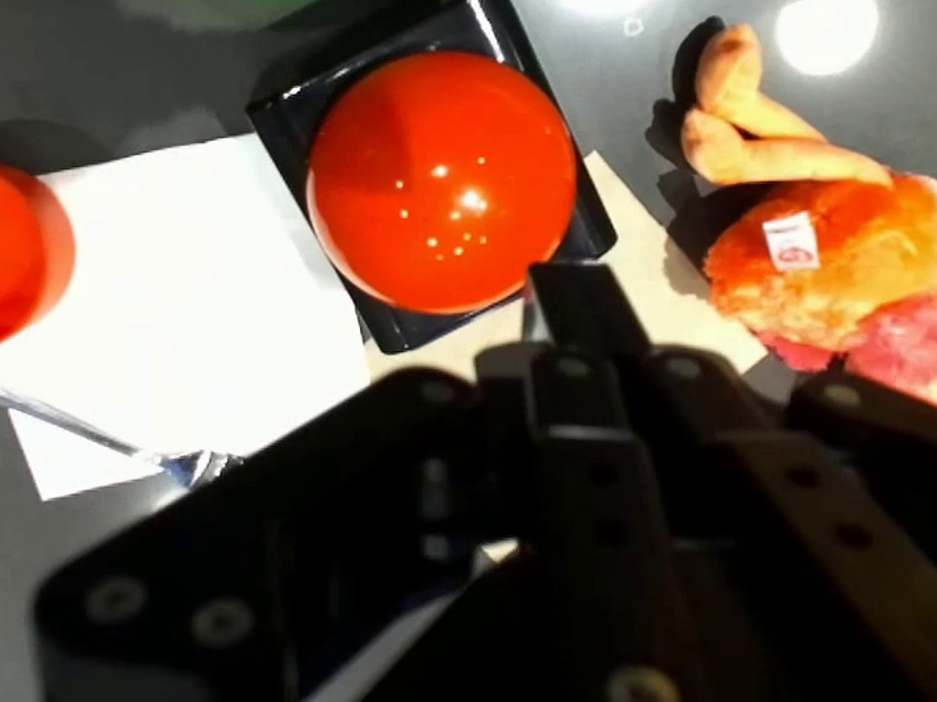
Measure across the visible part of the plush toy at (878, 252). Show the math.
Actual size ≈ 9.5 cm
Edge pixels: (789, 362), (936, 182)
Apparent size = sqrt((936 - 789)^2 + (362 - 182)^2) = 232 px
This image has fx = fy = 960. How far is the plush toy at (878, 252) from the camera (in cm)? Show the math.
Depth = focal length * actual size / apparent size = 960 * 9.5 / 232 = 39.3 cm
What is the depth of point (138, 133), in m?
0.401
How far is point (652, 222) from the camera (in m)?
0.423
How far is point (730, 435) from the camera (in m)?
0.106
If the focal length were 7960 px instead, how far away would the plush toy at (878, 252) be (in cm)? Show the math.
Depth = focal length * actual size / apparent size = 7960 * 9.5 / 232 = 325.9 cm
